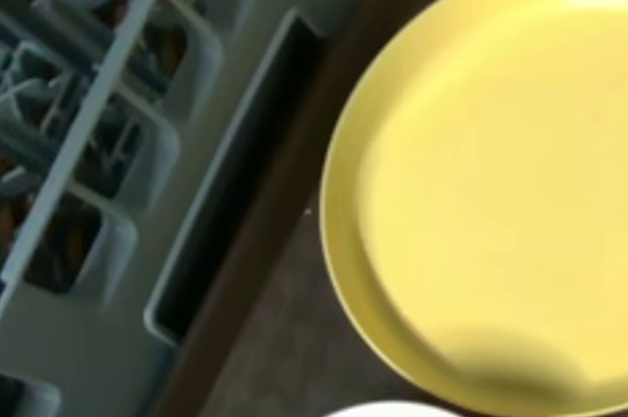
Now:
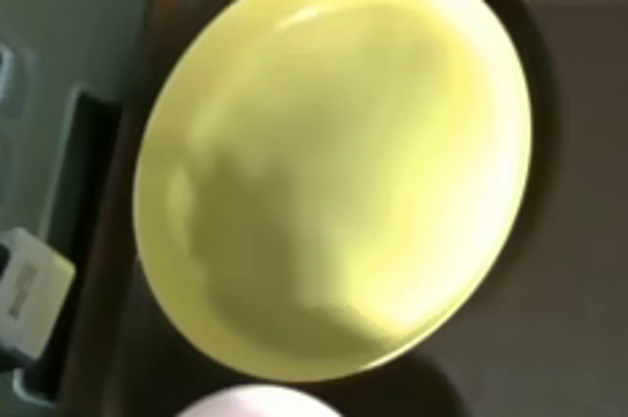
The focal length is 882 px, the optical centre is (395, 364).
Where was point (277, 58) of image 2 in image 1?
[528, 42]
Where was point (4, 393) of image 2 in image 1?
[135, 321]
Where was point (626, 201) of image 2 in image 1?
out of view
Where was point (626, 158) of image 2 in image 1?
out of view
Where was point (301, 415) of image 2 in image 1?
out of view
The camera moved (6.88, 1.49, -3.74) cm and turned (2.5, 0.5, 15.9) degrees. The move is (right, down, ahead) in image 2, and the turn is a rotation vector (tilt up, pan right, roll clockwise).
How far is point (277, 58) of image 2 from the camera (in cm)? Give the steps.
Same point in image 1: (528, 42)
Lens distortion: small
With the camera's turn undone = (528, 42) rotated by (-2.5, -0.5, -15.9) degrees = (432, 62)
Disparity in x = 432 - 277 = 155 px
Pixels from centre = 432 - 395 = 37 px
Depth = (focal length * move right - pixels from centre * move ahead) / disparity = (882 * 6.88 - 37 * (-3.74)) / 155 = (6068.16 - (-138.38)) / 155 = 6206.54 / 155 = 40.0 cm
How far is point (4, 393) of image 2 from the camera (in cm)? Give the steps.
Same point in image 1: (135, 321)
Lens distortion: small
With the camera's turn undone = (135, 321) rotated by (-2.5, -0.5, -15.9) degrees = (130, 433)
Disparity in x = 130 - 4 = 126 px
Pixels from centre = 130 - 395 = -265 px
Depth = (focal length * move right - pixels from centre * move ahead) / disparity = (882 * 6.88 - (-265) * (-3.74)) / 126 = (6068.16 - 991.1) / 126 = 5077.06 / 126 = 40.3 cm
